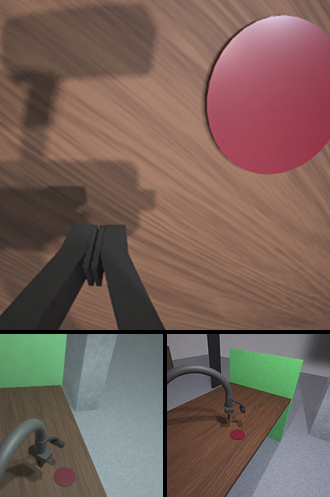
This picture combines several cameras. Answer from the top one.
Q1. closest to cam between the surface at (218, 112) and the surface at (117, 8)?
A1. the surface at (117, 8)

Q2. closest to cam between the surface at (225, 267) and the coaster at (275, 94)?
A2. the coaster at (275, 94)

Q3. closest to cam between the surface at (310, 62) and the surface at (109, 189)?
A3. the surface at (310, 62)

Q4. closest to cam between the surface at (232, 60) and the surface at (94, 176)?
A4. the surface at (232, 60)

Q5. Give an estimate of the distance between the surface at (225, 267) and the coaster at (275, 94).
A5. 159mm

